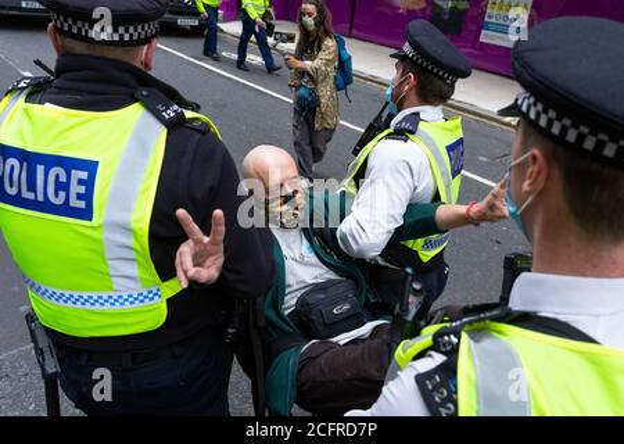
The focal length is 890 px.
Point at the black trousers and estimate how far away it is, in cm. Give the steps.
Position in the image: (151, 379)
Edges: (61, 383), (229, 375)
Span in pixels = √((229 - 61)² + (383 - 375)²) = 168 px
Actual span ≈ 42.2 cm
Distance from the camera = focal length × actual span / span in pixels = 890 × 42.2 / 168 = 223.6 cm
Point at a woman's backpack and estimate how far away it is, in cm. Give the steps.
Position in the image: (343, 67)
Edges: (339, 33), (350, 100)
Span in pixels = √((350 - 339)² + (100 - 33)²) = 68 px
Actual span ≈ 38.0 cm
Distance from the camera = focal length × actual span / span in pixels = 890 × 38.0 / 68 = 497.4 cm
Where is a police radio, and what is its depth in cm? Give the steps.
Position in the image: (373, 129)
Edges: (354, 154), (387, 104)
Span in pixels = √((387 - 354)² + (154 - 104)²) = 60 px
Actual span ≈ 20.9 cm
Distance from the camera = focal length × actual span / span in pixels = 890 × 20.9 / 60 = 310.0 cm
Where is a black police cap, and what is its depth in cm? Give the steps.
Position in the image: (433, 52)
Edges: (405, 31), (469, 75)
Span in pixels = √((469 - 405)² + (75 - 31)²) = 78 px
Actual span ≈ 23.5 cm
Distance from the camera = focal length × actual span / span in pixels = 890 × 23.5 / 78 = 268.1 cm
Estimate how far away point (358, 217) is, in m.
2.513
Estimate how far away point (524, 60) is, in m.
1.680
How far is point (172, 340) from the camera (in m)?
2.185
